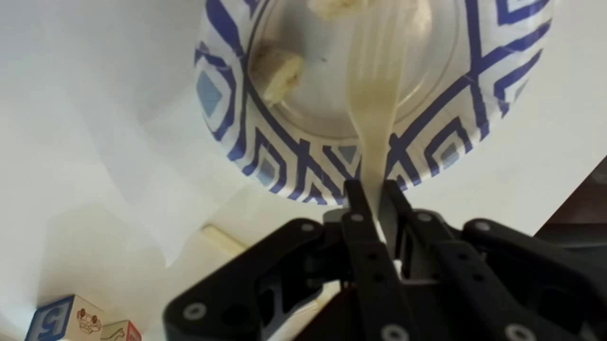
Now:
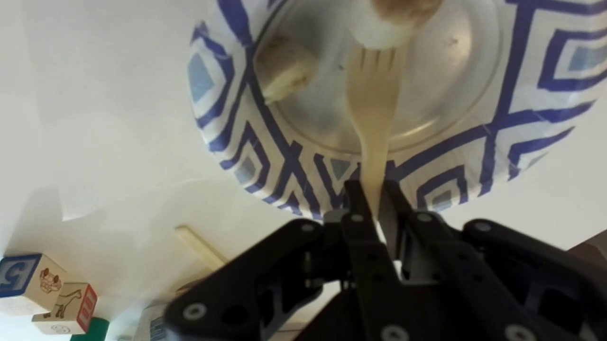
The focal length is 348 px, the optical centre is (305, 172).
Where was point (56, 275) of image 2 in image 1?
[93, 316]
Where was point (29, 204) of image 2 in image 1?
[49, 237]
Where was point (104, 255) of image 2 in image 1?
[136, 281]
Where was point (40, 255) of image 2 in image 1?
[72, 296]
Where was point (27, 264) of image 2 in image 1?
[62, 308]
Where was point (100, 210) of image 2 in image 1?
[122, 226]
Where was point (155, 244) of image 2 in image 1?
[186, 255]
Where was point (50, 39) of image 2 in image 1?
[29, 34]
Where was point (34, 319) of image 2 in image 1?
out of view
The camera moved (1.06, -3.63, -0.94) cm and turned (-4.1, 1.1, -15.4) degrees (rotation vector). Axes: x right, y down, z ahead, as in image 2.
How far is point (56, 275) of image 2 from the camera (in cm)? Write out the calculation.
Match in image 1: (93, 316)
Lens distortion: small
Corrected for the turn = (93, 316) rotated by (4.1, -1.1, 15.4) degrees = (61, 228)
Parallax in y = 228 - 275 = -47 px
Pixels from centre = 228 - 172 = 56 px
Depth = (focal length * move down - pixels from centre * move ahead) / parallax = (348 * (-3.63) - 56 * (-0.94)) / (-47) = (-1263.24 - (-52.64)) / (-47) = -1210.6 / (-47) = 25.8 cm
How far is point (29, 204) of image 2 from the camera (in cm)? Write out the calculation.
Match in image 1: (49, 237)
Lens distortion: small
Corrected for the turn = (49, 237) rotated by (4.1, -1.1, 15.4) degrees = (35, 141)
Parallax in y = 141 - 204 = -63 px
Pixels from centre = 141 - 172 = -31 px
Depth = (focal length * move down - pixels from centre * move ahead) / parallax = (348 * (-3.63) - (-31) * (-0.94)) / (-63) = (-1263.24 - 29.14) / (-63) = -1292.38 / (-63) = 20.5 cm
